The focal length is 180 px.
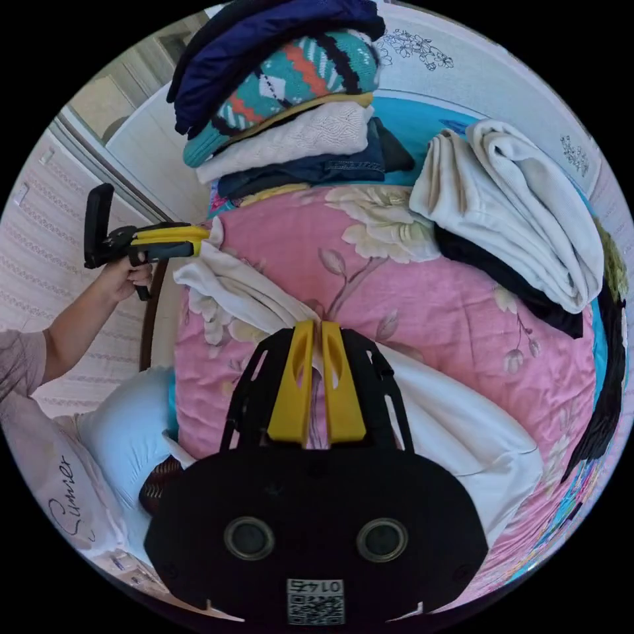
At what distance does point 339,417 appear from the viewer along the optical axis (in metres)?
0.064

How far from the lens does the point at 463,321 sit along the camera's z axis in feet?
0.559

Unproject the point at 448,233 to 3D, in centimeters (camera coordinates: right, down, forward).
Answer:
(15.9, -11.0, 17.6)

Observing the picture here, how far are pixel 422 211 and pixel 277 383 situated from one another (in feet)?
0.787

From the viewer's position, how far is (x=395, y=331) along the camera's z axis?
17.8cm

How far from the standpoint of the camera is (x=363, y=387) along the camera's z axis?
7.5 centimetres

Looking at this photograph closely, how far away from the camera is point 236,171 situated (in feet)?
0.766

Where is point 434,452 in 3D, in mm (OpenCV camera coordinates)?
(119, 130, 140)

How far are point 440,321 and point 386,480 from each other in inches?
7.22

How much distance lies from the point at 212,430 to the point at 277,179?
38.9cm

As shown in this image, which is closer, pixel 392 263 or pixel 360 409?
pixel 360 409

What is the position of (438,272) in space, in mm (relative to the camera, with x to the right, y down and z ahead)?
(143, -62, 188)

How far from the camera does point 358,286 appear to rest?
0.191 m

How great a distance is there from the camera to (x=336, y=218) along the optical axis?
0.212m

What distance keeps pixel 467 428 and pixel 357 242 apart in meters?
0.244

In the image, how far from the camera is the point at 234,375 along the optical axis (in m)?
0.197

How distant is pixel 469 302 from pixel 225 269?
298 millimetres

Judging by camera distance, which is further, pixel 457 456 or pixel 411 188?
pixel 411 188

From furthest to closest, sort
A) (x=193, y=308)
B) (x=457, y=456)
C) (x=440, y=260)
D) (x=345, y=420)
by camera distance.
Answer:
(x=193, y=308), (x=440, y=260), (x=457, y=456), (x=345, y=420)

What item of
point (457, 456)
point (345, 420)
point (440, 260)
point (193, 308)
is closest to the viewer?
point (345, 420)

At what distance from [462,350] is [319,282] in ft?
0.575

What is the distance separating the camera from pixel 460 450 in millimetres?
131

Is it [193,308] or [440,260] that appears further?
[193,308]
